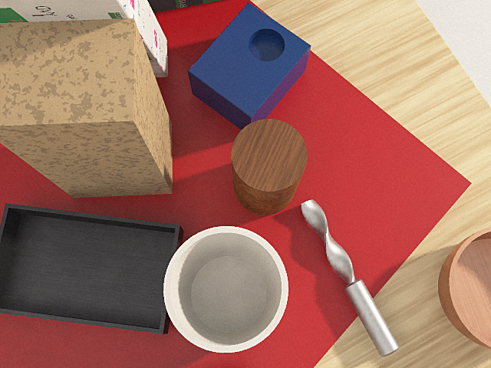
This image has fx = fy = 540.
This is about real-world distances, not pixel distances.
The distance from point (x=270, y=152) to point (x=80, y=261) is 14.2 centimeters.
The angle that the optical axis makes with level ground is 75°.
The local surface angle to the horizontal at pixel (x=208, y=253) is 81°.
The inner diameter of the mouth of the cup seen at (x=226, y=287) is 5.8 centimeters.
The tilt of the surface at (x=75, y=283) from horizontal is 0°.
